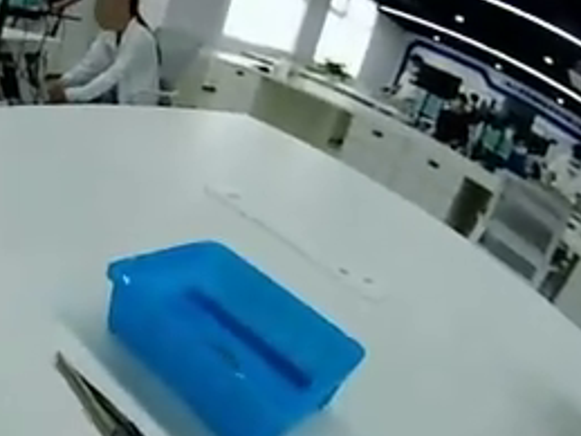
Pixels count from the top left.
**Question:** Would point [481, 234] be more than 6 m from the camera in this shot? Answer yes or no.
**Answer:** No.

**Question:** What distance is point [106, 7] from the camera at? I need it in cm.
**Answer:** 223.9 cm.

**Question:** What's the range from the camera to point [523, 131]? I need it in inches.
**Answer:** 196.9 in.

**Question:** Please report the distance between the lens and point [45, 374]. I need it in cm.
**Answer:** 26.6 cm.

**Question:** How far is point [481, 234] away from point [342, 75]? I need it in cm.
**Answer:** 375.4 cm.

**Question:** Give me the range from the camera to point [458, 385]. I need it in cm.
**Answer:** 46.7 cm.

